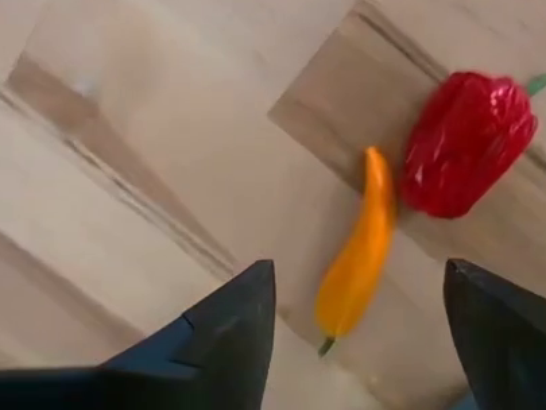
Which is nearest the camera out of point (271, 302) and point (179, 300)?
point (271, 302)
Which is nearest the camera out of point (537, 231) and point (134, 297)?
point (537, 231)
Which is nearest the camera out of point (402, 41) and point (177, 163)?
point (402, 41)
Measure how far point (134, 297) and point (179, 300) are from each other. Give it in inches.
about 0.6 inches
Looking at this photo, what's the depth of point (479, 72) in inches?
about 4.2 inches
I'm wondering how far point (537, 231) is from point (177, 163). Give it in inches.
about 4.2 inches
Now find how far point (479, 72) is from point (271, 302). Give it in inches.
about 3.0 inches
